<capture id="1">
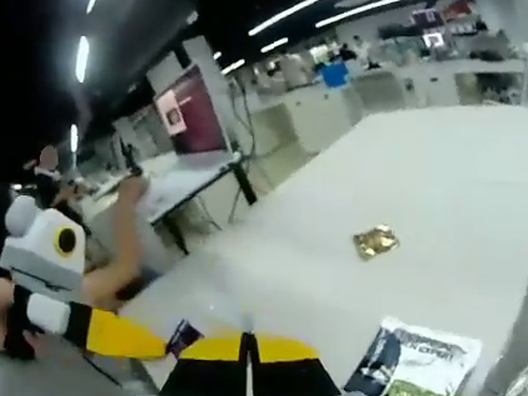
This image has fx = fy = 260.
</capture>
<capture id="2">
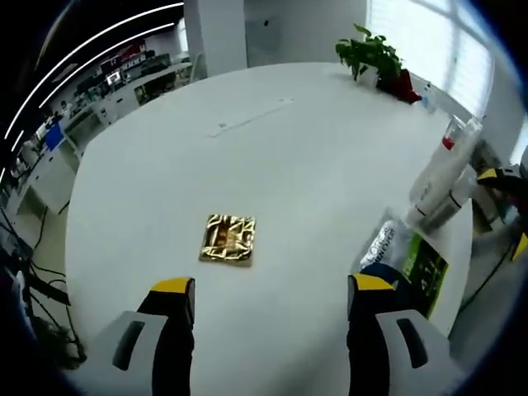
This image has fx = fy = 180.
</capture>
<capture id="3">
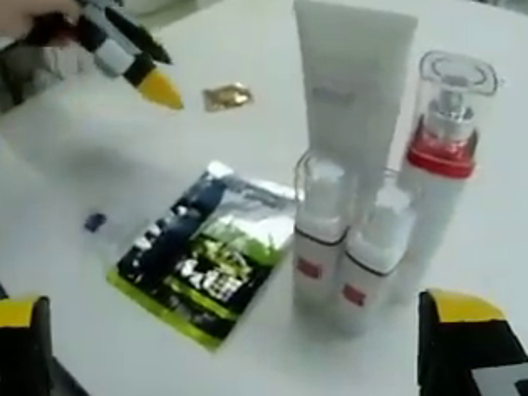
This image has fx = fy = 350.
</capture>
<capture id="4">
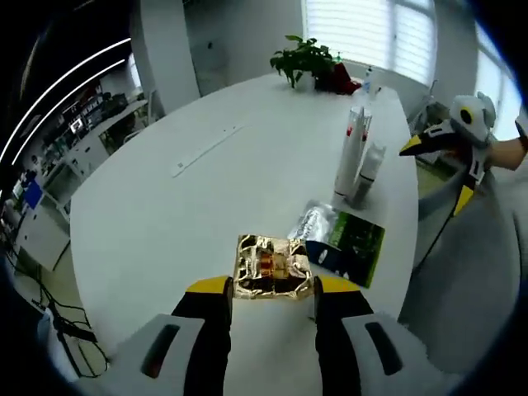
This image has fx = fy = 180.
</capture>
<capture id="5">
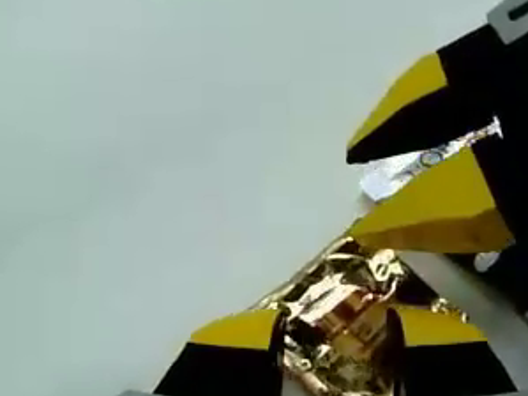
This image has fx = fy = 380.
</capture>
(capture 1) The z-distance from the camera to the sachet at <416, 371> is 17.6 centimeters.
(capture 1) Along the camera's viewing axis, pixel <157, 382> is 26.7 centimeters out.
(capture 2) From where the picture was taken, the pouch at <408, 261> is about 16.6 centimeters away.
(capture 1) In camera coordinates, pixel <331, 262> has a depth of 37.6 centimeters.
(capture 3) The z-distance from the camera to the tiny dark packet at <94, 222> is 31.3 centimeters.
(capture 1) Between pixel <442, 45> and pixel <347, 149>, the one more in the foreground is pixel <347, 149>.
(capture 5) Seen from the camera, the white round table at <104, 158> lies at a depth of 19.8 centimeters.
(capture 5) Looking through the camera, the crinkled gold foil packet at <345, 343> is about 12.9 centimeters away.
